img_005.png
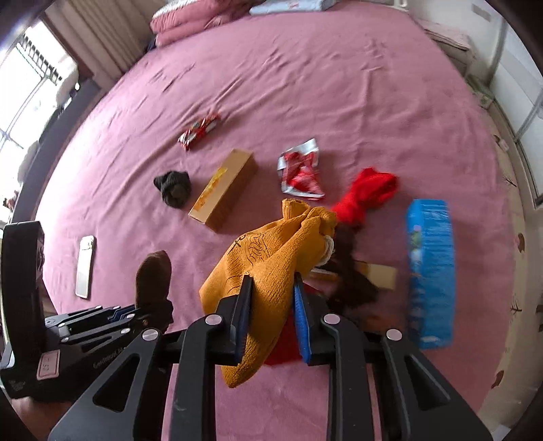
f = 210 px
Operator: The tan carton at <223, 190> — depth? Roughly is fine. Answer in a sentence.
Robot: From the look of it, the tan carton at <223, 190> is 11 inches from the camera.
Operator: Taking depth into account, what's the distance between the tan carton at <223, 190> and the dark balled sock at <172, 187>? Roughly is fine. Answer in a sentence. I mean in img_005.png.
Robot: The direct distance between the tan carton at <223, 190> and the dark balled sock at <172, 187> works out to 4 inches.
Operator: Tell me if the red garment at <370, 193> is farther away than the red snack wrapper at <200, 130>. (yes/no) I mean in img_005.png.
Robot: No
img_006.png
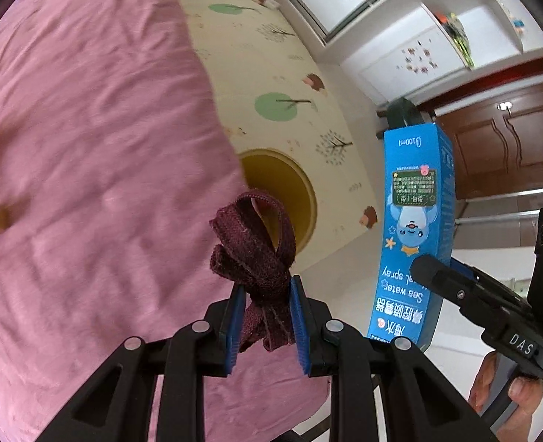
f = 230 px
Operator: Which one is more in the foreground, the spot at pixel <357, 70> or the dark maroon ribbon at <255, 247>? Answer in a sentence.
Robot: In the depth comparison of the spot at pixel <357, 70> and the dark maroon ribbon at <255, 247>, the closer one is the dark maroon ribbon at <255, 247>.
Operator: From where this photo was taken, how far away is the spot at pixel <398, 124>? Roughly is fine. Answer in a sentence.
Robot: The spot at pixel <398, 124> lies at roughly 42 inches from the camera.
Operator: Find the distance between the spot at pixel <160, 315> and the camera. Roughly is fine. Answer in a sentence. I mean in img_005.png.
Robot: In camera coordinates, the spot at pixel <160, 315> has a depth of 6 inches.
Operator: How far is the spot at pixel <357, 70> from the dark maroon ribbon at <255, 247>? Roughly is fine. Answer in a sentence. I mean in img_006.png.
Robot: The real-world distance between the spot at pixel <357, 70> and the dark maroon ribbon at <255, 247> is approximately 57 inches.
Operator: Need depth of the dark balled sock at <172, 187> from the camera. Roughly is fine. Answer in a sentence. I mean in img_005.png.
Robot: The estimated depth of the dark balled sock at <172, 187> from the camera is 12 inches.
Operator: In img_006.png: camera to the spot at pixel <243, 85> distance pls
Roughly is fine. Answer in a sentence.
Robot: The spot at pixel <243, 85> has a depth from the camera of 33 inches.
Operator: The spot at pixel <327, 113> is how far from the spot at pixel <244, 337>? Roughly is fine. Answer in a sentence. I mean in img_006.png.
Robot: The segment joining the spot at pixel <244, 337> and the spot at pixel <327, 113> has a length of 44 inches.
